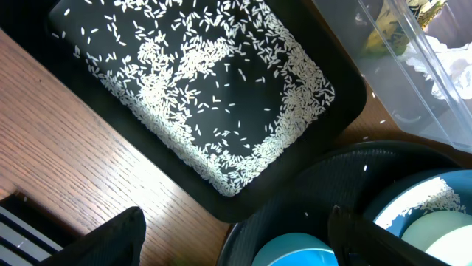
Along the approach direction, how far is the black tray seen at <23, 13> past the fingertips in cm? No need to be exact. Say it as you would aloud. Fifteen centimetres.
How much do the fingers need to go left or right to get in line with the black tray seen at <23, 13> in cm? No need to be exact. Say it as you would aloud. Left by eighteen centimetres.
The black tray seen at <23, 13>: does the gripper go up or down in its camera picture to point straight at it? Up.
